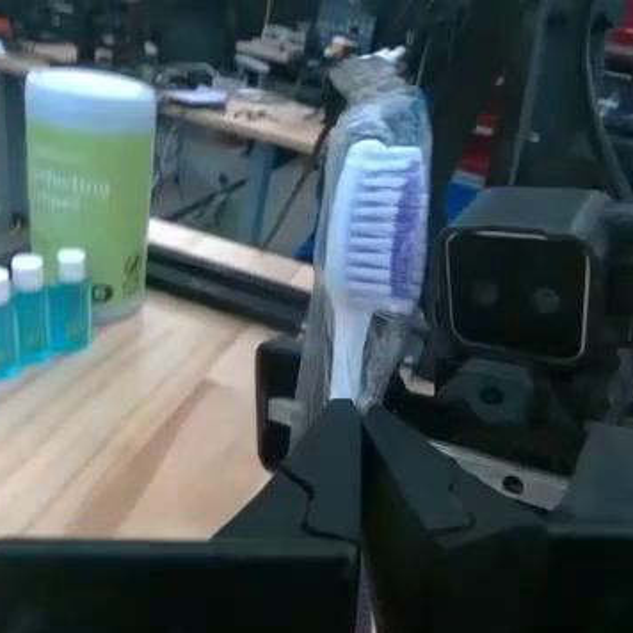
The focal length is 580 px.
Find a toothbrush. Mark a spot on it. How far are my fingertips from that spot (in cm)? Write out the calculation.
Where the fingertips would meet: pixel (349, 425), depth ≈ 11.0 cm
Toothbrush: pixel (376, 221), depth ≈ 11.6 cm
Forward = object depth - fingertip depth = 11.6 - 11.0 = 0.6 cm
Right of the fingertips ≈ 0.6 cm
Down from the fingertips ≈ -4.0 cm
Total distance = sqrt(forward^2 + right^2 + down^2) = sqrt(0.6^2 + 0.6^2 + (-4.0)^2) = 4.1 cm
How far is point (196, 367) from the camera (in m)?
0.523
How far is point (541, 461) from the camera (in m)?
0.173
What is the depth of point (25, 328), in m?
0.462
